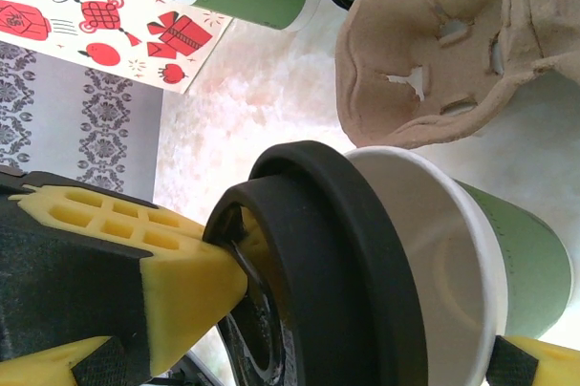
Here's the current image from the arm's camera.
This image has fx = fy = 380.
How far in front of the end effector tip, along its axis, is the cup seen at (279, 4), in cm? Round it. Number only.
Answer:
27
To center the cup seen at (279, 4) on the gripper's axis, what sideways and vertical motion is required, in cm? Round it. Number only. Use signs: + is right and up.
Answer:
-2, 9
